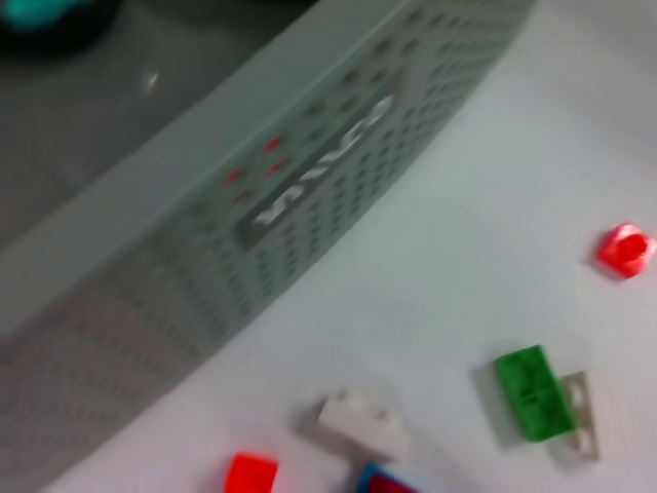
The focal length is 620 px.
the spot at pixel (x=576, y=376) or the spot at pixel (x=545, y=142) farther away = spot at pixel (x=545, y=142)
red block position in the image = (x=624, y=249)
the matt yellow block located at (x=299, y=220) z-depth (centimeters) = No matt yellow block in view.
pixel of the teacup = Not found.
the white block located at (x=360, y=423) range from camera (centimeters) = 21.8
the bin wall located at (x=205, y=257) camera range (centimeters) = 13.5
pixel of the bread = Not in frame.
